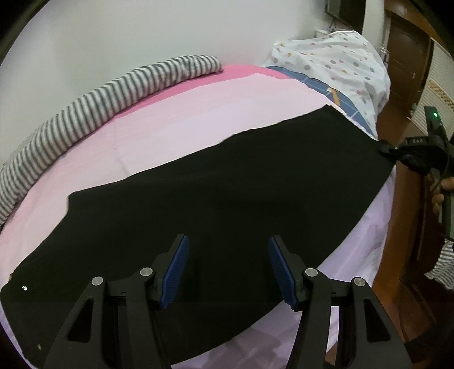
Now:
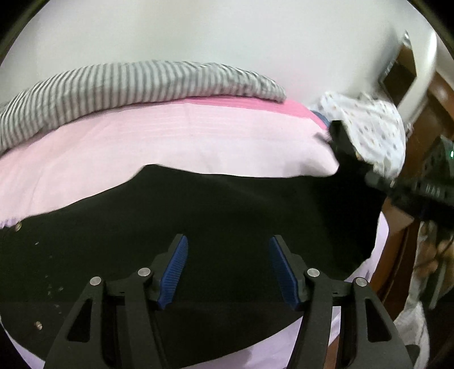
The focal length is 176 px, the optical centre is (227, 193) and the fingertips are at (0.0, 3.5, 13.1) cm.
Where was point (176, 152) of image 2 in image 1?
[101, 170]
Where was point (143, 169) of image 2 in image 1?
[69, 198]
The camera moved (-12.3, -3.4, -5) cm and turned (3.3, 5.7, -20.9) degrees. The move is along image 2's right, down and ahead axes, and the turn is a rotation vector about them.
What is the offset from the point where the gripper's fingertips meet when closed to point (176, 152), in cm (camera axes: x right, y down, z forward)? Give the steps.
Same point in image 1: (101, 170)
Lens distortion: too large to triangulate
Depth by eye ≈ 26.2 cm
Right of the camera ≈ -8.0 cm
Down from the camera ≈ -6.4 cm
From the fingertips = (right, down, depth) - fingertips = (-8.0, -6.4, 26.2) - (0.0, 3.5, 13.1) = (-8.0, -9.9, 13.1) cm
Between the fingers? no
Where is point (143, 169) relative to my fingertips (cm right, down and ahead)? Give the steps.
Same point in image 1: (69, 198)
Lens distortion: too large to triangulate
Depth by eye ≈ 20.0 cm
Right of the camera ≈ -10.5 cm
Down from the camera ≈ -2.9 cm
From the fingertips = (right, down, depth) - fingertips = (-10.5, -2.9, 20.0) - (0.0, 3.5, 13.1) = (-10.5, -6.4, 6.9) cm
Between the fingers? no
